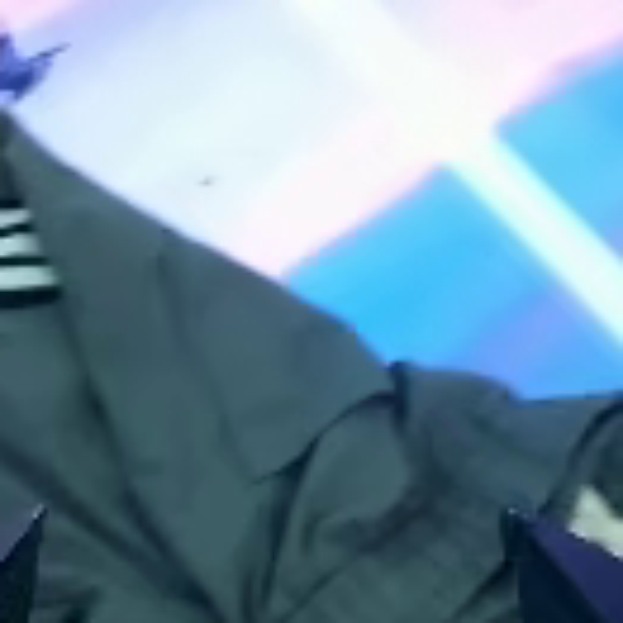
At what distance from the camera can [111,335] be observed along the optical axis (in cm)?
57.5

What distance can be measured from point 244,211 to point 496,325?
0.508 feet

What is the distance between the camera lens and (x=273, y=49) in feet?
2.294

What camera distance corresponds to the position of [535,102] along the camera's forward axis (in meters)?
0.724

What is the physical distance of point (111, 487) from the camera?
0.563 meters

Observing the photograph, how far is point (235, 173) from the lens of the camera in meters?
0.653

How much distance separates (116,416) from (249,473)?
0.073m

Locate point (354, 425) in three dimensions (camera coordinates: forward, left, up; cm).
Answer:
(59.9, -2.2, -6.0)

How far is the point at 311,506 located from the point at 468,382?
0.114 m

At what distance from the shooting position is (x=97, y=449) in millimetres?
566

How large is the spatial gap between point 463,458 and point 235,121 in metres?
0.234

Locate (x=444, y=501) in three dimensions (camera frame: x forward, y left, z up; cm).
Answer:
(59.7, -6.9, -9.9)

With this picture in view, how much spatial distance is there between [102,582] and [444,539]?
0.174 meters

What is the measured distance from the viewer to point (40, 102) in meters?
0.646

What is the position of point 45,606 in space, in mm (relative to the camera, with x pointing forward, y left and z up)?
(535, 127, -141)

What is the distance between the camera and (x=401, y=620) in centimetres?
55.5

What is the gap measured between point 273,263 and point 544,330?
157 millimetres

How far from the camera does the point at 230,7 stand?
2.318 ft
